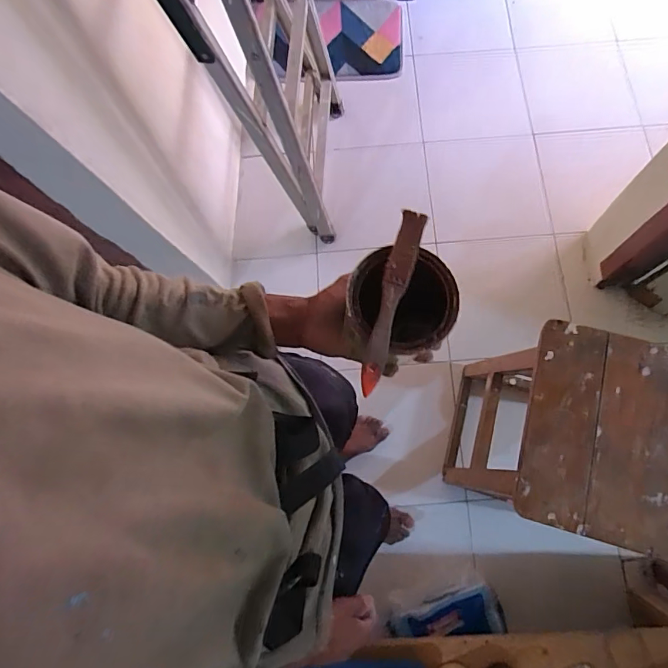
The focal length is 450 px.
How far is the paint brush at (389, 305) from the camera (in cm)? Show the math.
Opposite edges: (417, 212), (363, 396)
True size across the view ≈ 17.2 cm
Apparent size = √((417 − 363)² + (396 − 212)²) = 192 px
Distance = focal length × true size / apparent size = 450 × 17.2 / 192 = 40.3 cm
